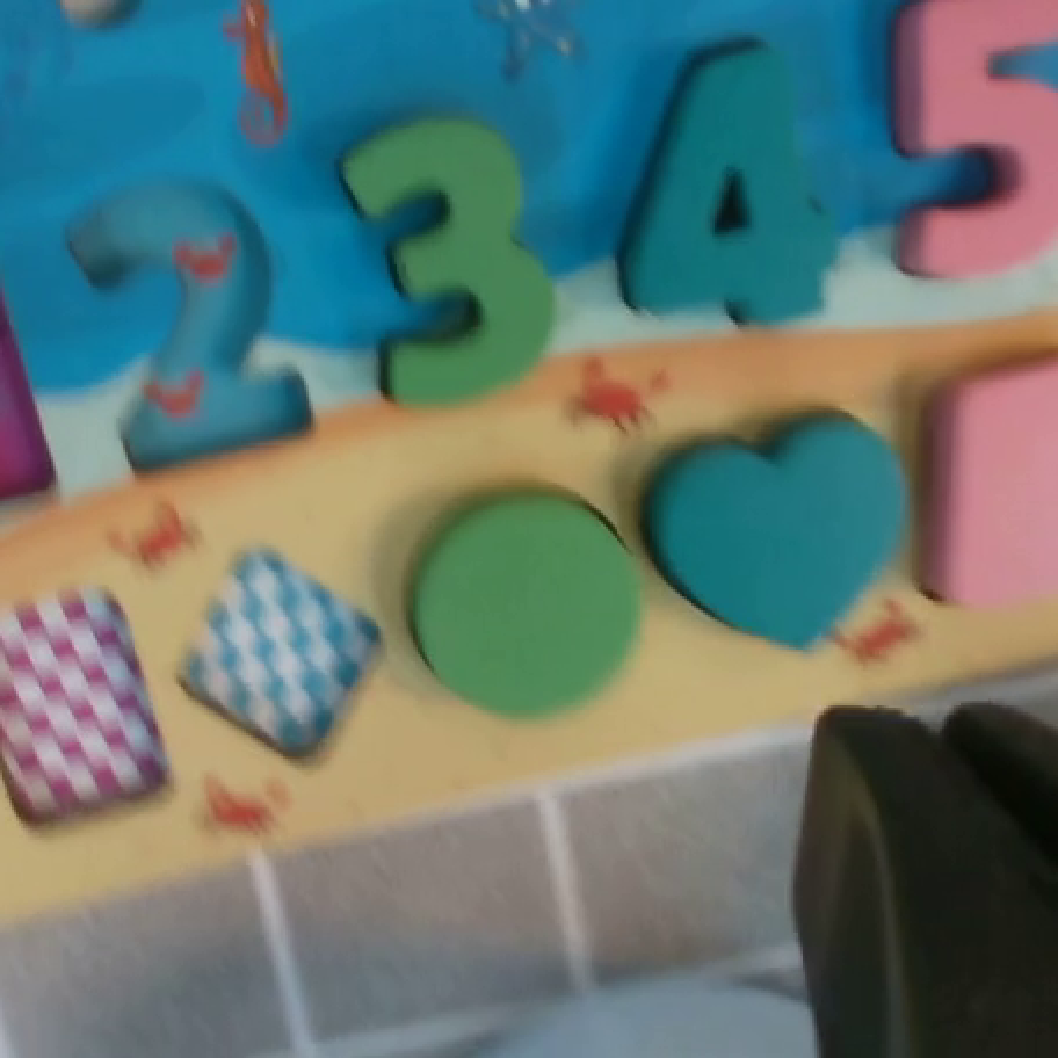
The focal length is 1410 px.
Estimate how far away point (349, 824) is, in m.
0.220
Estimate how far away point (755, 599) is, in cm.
20.8
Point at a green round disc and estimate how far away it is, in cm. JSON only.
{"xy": [530, 602], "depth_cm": 20.5}
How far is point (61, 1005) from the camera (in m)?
0.226
